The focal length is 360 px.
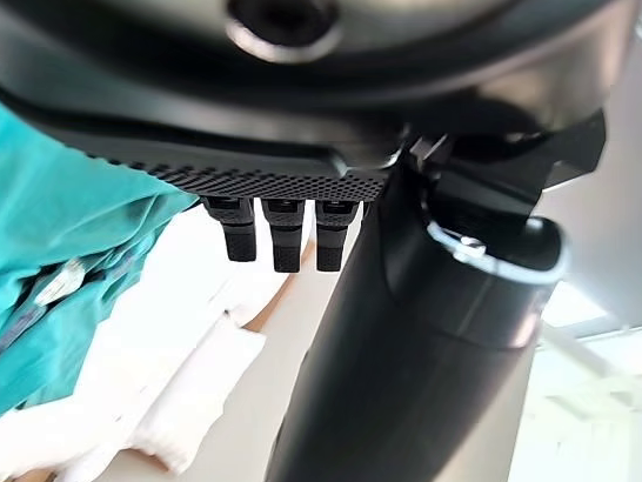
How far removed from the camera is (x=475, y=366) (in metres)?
0.062

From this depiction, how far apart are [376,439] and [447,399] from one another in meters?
0.018

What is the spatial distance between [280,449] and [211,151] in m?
0.077

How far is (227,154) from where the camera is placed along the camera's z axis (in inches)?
2.52

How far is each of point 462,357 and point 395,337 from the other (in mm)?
12

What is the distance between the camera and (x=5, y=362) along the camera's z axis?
257mm

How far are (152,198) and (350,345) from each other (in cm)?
28.5

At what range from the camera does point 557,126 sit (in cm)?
5.6

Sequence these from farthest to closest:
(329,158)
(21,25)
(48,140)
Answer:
(48,140) > (329,158) > (21,25)

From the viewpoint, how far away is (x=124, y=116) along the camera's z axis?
0.055m

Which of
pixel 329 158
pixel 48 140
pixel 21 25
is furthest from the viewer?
pixel 48 140

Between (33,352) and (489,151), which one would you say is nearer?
(489,151)

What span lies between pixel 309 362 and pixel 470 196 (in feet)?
0.167

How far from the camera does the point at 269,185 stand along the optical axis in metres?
0.082

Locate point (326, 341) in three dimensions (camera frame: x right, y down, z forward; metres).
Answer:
(0.001, 0.022, 0.077)

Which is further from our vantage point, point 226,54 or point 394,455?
point 394,455

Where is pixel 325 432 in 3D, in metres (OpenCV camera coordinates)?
(0.001, 0.043, 0.077)

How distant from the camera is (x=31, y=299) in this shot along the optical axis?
257 mm

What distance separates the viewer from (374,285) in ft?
0.215

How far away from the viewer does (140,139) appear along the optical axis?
5.9cm

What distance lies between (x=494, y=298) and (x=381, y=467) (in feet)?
0.152

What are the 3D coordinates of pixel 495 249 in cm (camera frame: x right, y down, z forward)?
(3.0, 0.2, 6.1)

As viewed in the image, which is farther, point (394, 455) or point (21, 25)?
point (394, 455)
